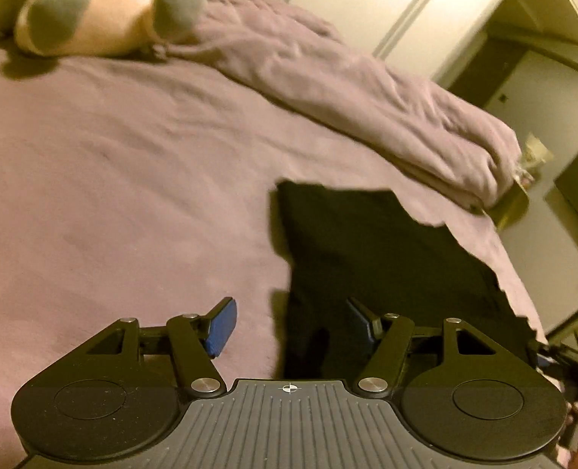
[request] How far does the surface at (382, 200) lie from the point of view of this shot (cm)?
[reply] about 34.7 cm
[request] For the log: distance between the surface at (193, 385) and the surface at (365, 379) (cm)?
[reply] about 4.3 cm
[request] Between the surface at (336, 22) and the surface at (405, 179), which is nearer the lens?
[reply] the surface at (405, 179)
